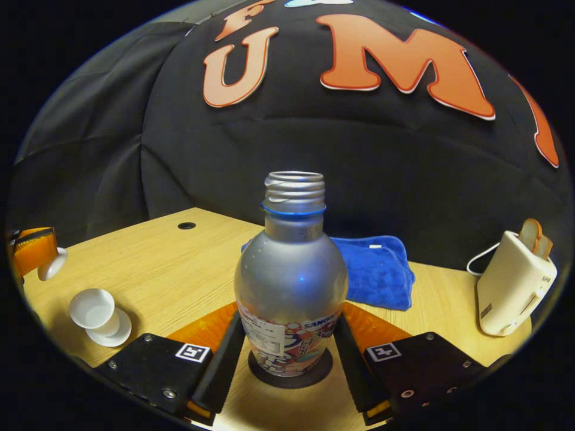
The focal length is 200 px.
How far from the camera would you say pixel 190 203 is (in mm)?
645

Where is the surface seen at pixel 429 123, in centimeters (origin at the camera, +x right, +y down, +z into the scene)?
(25.0, -18.8, 23.4)

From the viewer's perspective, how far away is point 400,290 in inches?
10.19

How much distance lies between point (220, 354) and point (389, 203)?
38.1 centimetres

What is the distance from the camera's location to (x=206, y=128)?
0.488 metres

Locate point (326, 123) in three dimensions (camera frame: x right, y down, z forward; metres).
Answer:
(0.076, -0.206, 0.334)

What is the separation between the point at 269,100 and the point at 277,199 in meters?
0.411

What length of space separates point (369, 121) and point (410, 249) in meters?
0.320

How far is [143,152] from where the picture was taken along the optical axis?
61.0 centimetres

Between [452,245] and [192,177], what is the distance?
0.771 metres

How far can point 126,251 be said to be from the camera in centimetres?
32.5

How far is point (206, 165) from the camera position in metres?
0.540

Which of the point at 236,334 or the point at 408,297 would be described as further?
the point at 408,297

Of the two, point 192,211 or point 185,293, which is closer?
point 185,293

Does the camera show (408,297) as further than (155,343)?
Yes

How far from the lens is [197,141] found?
1.708ft

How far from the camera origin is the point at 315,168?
0.389 meters
